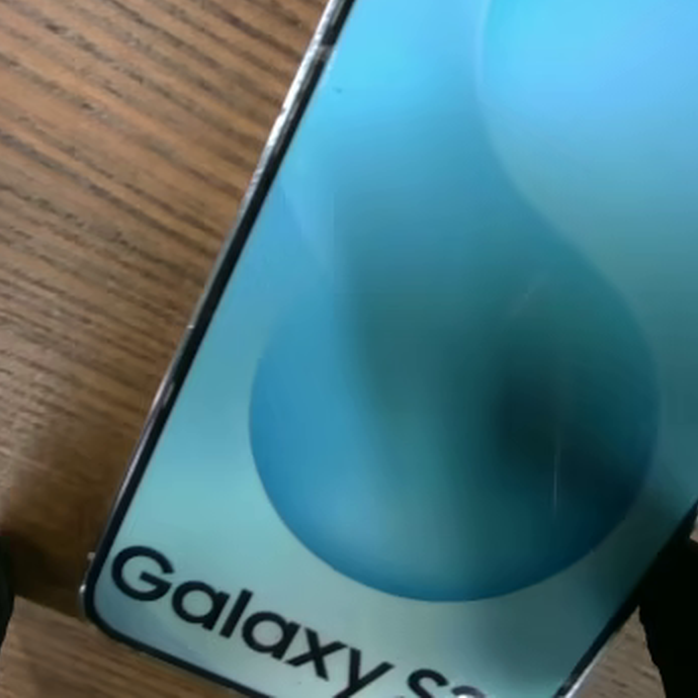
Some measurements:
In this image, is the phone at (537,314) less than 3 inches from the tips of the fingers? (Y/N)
Y
